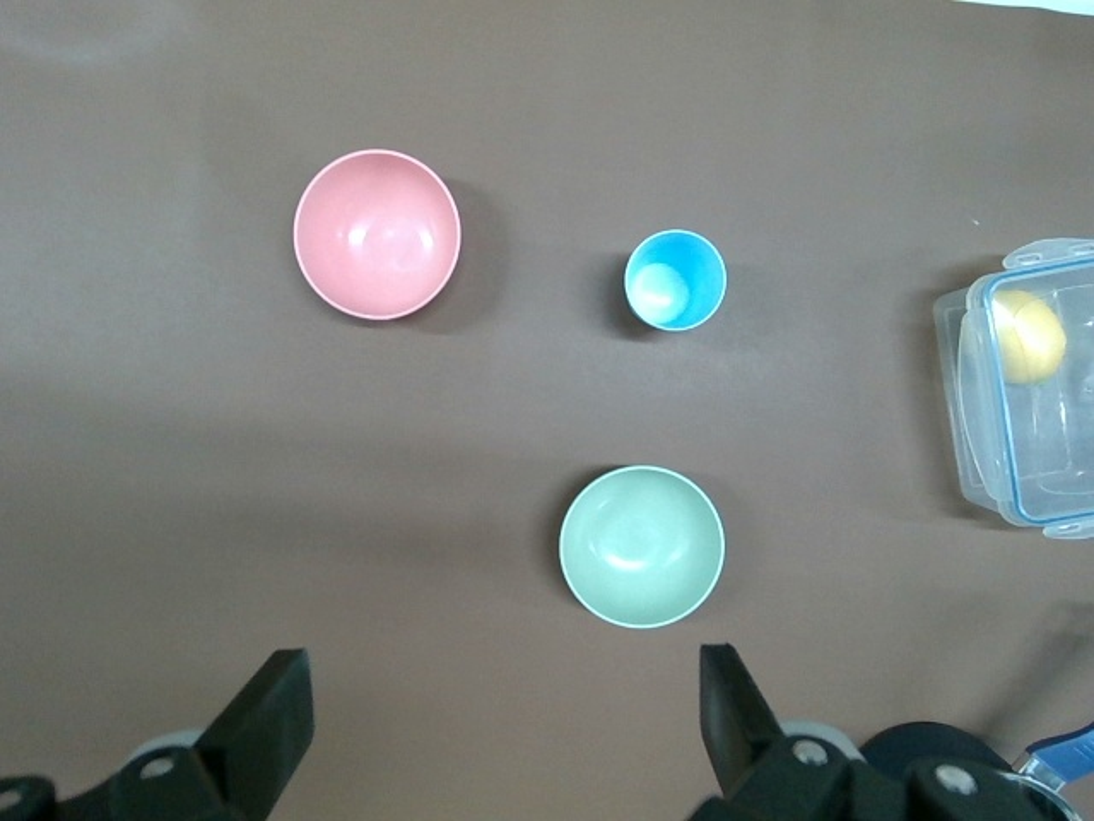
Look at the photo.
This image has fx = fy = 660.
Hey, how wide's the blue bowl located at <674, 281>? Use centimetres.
8.4 cm
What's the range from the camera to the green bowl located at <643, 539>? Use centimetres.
58.4 cm
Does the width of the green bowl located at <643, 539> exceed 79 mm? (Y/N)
Y
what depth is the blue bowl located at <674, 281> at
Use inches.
22.8 in
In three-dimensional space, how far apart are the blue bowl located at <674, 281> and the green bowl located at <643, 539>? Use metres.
0.228 m
